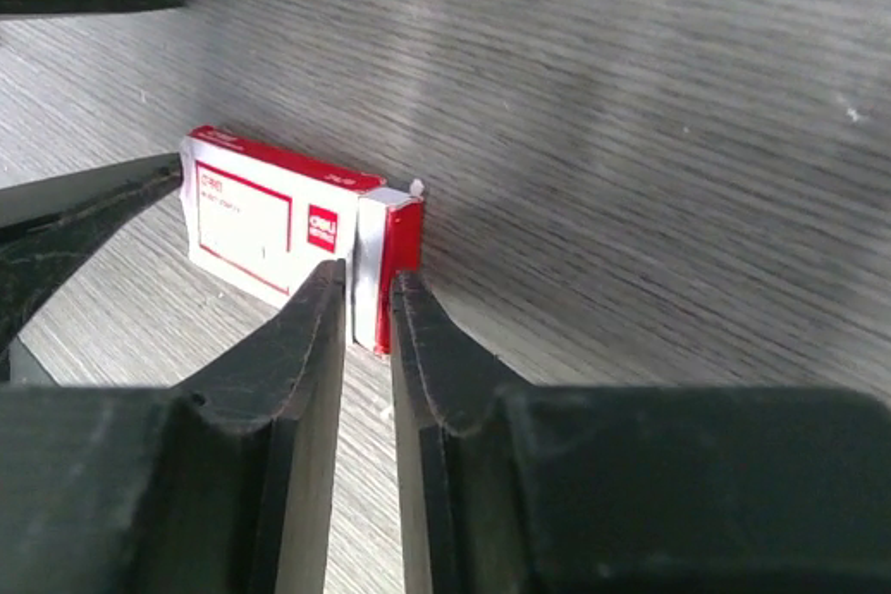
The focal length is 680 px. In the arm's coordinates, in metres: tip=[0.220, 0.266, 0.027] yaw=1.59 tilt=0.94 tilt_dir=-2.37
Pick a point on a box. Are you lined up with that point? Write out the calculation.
Box: pixel (269, 210)
Where the gripper would land if lowered straight down: (371, 280)
Offset right in the image: about -0.033 m
Offset up in the image: about 0.011 m
Image right, in the arm's axes = (cos(yaw), sin(yaw)) = (cos(1.59), sin(1.59)) = (-0.019, 1.000)
Image up, in the arm's axes = (-sin(yaw), cos(yaw)) = (-1.000, -0.019)
Move = offset right * image right + offset up * image up = -0.033 * (-0.019, 1.000) + 0.011 * (-1.000, -0.019) = (-0.010, -0.033) m
Goal = tip + move = (0.220, 0.266) + (-0.010, -0.033) = (0.210, 0.233) m
Length of the move = sqrt((-0.010)^2 + (-0.033)^2) = 0.034 m
Lined up (within 0.02 m)? 0.034 >= 0.02, so no
